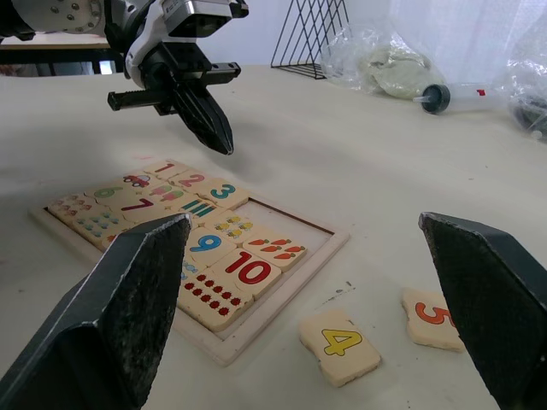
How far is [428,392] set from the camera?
0.140 metres

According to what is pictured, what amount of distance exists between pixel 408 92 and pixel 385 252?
488mm

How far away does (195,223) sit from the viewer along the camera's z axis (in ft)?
0.783

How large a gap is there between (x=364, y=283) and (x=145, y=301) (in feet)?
0.506

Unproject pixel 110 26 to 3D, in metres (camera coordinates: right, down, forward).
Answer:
(-0.141, -0.155, 0.294)

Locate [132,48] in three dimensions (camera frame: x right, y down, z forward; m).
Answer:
(-0.116, -0.128, 0.279)

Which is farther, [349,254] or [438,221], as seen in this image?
[349,254]

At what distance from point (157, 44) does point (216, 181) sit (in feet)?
0.405

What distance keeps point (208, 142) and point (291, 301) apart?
0.529 feet

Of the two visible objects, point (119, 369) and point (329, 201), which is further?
point (329, 201)

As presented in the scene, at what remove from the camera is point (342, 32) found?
66.7 centimetres

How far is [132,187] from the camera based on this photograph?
281mm

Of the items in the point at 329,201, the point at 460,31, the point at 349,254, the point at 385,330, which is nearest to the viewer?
the point at 385,330

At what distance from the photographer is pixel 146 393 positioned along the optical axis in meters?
0.070

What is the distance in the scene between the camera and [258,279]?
19.1 centimetres

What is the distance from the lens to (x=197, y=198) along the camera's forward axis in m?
0.269

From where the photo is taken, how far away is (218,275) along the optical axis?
19.2 centimetres

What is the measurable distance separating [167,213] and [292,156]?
0.539ft

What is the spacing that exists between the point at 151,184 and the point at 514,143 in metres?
0.460

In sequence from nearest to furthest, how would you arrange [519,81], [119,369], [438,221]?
[119,369]
[438,221]
[519,81]

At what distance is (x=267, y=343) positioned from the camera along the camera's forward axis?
0.158 meters

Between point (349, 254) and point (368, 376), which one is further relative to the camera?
point (349, 254)

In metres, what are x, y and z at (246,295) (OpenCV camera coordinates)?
(-0.012, 0.052, 0.180)
